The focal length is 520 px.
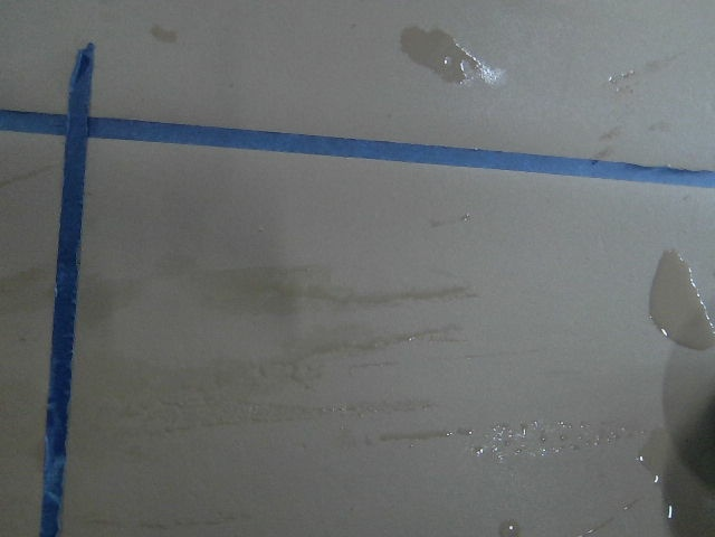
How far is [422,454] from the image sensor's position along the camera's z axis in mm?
270

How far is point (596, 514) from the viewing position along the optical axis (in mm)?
283

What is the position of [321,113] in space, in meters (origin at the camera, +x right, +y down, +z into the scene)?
(-0.019, -0.081, 0.267)

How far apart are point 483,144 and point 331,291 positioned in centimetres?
11.3

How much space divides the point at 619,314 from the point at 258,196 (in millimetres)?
206

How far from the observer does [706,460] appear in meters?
0.29

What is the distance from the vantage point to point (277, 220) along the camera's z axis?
262 mm

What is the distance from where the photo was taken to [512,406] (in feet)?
0.91

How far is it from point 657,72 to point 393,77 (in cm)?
15.4

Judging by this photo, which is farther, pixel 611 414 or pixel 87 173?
pixel 611 414

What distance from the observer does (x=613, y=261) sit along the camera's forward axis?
11.37 inches

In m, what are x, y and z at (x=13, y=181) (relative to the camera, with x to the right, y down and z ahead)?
(-0.163, -0.042, 0.245)

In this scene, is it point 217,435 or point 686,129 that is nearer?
point 217,435

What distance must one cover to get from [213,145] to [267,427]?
14.3cm

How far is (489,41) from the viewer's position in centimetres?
28.1

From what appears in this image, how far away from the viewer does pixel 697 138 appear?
0.979 ft

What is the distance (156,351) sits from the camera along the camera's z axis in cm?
25.2

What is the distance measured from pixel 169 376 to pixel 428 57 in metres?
0.21

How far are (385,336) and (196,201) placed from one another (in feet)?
0.38

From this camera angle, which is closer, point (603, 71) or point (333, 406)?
point (333, 406)

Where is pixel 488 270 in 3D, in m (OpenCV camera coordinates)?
(0.070, -0.001, 0.278)
